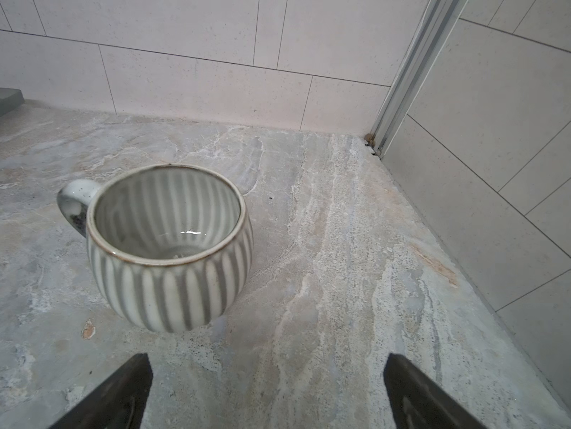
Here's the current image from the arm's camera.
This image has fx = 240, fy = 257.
- point-to-point distance the upright mug at (172, 260)–the spot at (489, 322) (metres): 0.277
- viewer distance to the upright mug at (172, 260) (metres): 0.111
- the spot at (319, 410) z distance from camera (metres): 0.149
- camera-to-spot at (205, 74) distance (metres): 0.369
- viewer distance to the spot at (489, 322) (metres): 0.230
- far object the spot at (441, 57) vs the spot at (285, 339): spot at (441, 57)
